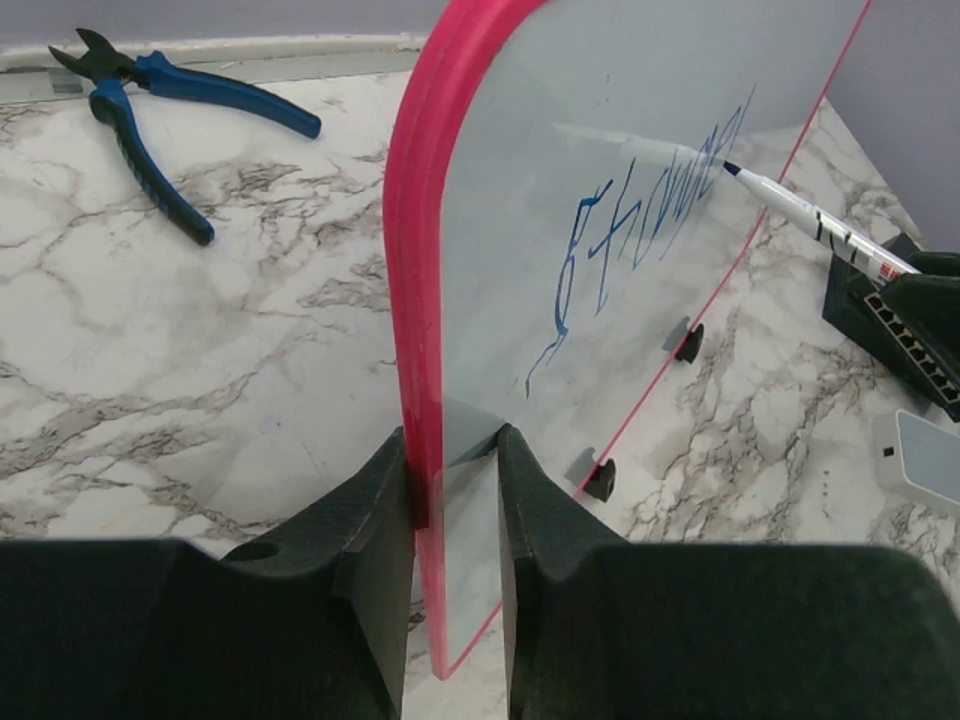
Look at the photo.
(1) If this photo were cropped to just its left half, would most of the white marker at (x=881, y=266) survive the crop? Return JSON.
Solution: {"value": "no"}
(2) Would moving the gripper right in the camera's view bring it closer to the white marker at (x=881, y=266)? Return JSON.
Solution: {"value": "yes"}
